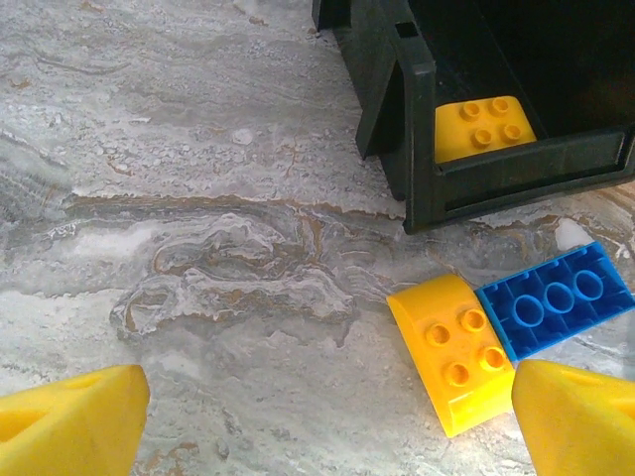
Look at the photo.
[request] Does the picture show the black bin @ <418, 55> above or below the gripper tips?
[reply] above
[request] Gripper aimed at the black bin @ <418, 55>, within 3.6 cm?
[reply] no
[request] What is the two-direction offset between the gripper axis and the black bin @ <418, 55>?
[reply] right 3.0 cm, up 7.1 cm
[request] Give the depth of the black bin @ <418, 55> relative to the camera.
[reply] approximately 13.1 cm
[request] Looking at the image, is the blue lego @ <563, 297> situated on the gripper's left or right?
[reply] right
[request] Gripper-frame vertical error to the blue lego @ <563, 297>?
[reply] down 2.3 cm
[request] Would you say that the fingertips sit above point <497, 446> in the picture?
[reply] yes
